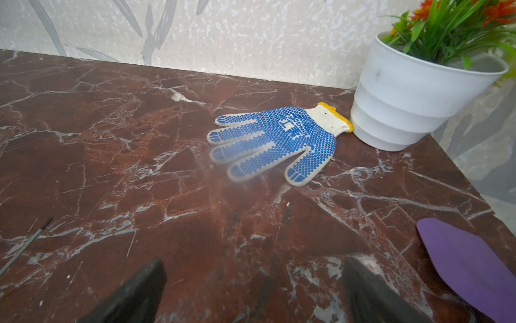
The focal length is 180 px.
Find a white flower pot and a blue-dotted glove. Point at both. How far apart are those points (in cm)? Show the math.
White flower pot: at (411, 92), depth ~ 19.9 cm
Blue-dotted glove: at (264, 137), depth ~ 26.5 cm
Gap in the image plane ~ 16.3 cm
Depth gap = 26.5 - 19.9 = 6.6 cm
Straight-line distance = sqrt(gap in the image plane**2 + depth gap**2) = sqrt(16.3**2 + 6.6**2) = 17.6 cm
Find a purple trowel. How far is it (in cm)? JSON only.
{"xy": [447, 246], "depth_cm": 16.8}
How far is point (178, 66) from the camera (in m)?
0.426
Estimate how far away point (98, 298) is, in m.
0.138
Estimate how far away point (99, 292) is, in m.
0.140
